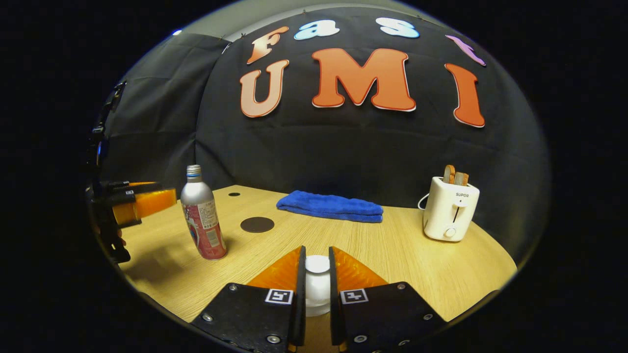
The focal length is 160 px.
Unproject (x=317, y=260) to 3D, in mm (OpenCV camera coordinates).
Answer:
(2, 81, 126)

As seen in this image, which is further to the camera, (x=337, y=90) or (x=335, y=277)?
(x=337, y=90)

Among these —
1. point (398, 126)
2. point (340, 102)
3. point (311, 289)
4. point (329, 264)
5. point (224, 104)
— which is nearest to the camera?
point (311, 289)

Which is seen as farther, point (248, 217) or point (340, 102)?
point (340, 102)

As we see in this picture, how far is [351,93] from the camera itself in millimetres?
487

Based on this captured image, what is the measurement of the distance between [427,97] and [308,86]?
461 millimetres

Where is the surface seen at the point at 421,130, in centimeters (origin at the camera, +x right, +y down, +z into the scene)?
(36.7, -19.7, 43.1)

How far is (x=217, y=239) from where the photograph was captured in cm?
23.5

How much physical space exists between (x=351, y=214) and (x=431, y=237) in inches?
10.57

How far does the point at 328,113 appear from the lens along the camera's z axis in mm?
552

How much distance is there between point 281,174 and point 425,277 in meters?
0.71

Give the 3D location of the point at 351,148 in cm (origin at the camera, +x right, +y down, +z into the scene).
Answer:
(13.4, -13.5, 56.8)

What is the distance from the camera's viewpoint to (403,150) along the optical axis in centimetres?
48.8

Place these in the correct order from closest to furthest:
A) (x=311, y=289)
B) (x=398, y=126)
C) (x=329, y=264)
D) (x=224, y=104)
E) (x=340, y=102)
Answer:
(x=311, y=289) → (x=329, y=264) → (x=398, y=126) → (x=340, y=102) → (x=224, y=104)

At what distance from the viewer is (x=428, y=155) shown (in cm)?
45.0

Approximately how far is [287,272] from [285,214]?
42.8 centimetres

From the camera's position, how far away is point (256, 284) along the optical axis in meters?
0.08

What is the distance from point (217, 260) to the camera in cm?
23.9

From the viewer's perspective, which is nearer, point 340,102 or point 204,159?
point 340,102

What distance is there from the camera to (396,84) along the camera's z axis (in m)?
0.40

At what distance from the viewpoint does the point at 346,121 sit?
538mm

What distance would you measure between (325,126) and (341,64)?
0.31m

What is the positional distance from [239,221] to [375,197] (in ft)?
1.67
